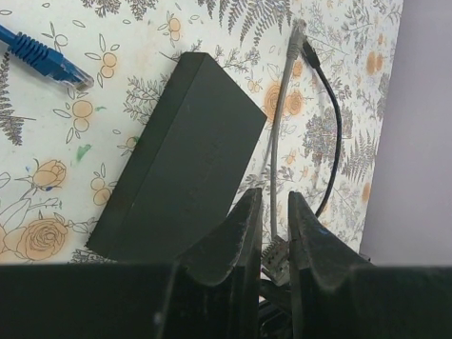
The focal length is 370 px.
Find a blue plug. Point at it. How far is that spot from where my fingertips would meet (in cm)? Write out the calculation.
Where the fingertips would meet: at (274, 200), depth ≈ 14.9 cm
Blue plug: at (34, 53), depth ≈ 19.1 cm
Ahead = object depth − fingertip depth = 19.1 − 14.9 = 4.2 cm
Right of the fingertips ≈ -12.5 cm
Down from the fingertips ≈ -7.0 cm
Straight-line distance = √(ahead² + right² + down²) = √(4.2² + (-12.5)² + (-7.0)²) = 14.9 cm
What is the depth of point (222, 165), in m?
0.31
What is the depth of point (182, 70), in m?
0.28
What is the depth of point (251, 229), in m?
0.10
